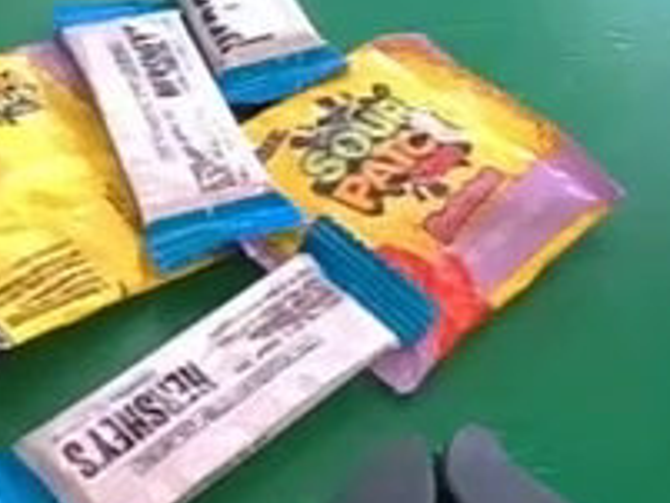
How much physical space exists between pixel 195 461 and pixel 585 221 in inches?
4.14

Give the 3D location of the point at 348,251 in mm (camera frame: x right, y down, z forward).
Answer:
(3, 0, 228)

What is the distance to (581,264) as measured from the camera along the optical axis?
0.245 meters

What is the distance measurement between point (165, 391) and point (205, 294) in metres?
0.031

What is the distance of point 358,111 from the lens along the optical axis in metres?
0.259

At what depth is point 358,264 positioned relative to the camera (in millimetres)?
227

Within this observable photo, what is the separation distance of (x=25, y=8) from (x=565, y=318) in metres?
0.161

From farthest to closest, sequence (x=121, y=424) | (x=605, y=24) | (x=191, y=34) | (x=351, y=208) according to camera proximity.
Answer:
(x=605, y=24)
(x=191, y=34)
(x=351, y=208)
(x=121, y=424)

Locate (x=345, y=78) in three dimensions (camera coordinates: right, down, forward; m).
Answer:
(0.003, -0.042, 0.269)

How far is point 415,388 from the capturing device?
0.713ft

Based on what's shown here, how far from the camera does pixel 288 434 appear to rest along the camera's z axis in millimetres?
210

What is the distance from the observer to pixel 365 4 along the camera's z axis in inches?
11.84

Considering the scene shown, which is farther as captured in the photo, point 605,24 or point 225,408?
point 605,24

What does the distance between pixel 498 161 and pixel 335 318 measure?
5.9cm

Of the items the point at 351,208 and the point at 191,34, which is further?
the point at 191,34

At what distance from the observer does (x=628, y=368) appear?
22.8 cm

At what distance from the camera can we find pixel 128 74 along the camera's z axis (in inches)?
10.06

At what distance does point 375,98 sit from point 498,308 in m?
0.064

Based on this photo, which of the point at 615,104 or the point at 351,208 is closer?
the point at 351,208

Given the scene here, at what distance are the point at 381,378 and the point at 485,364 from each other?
2.3cm

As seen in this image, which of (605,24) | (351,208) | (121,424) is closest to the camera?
(121,424)

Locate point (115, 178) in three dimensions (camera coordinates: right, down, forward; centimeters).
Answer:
(-4.8, -1.6, 24.0)

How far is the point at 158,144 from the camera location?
23.9cm
